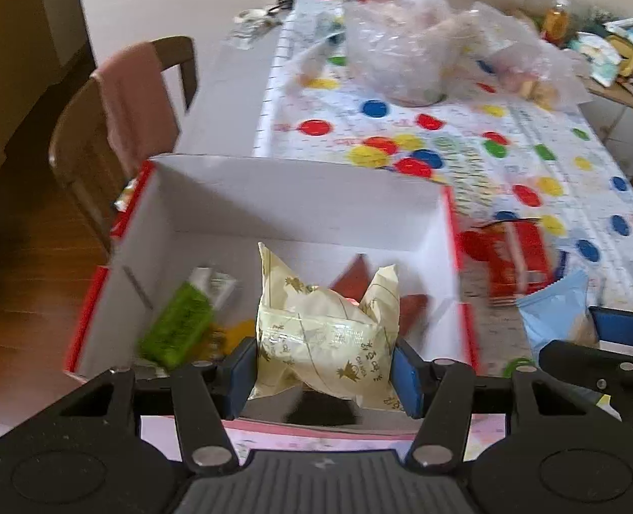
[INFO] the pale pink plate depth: not in the image
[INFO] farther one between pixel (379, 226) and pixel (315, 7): pixel (315, 7)
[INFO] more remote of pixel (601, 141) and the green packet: pixel (601, 141)
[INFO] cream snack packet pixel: (327, 332)
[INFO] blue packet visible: YES
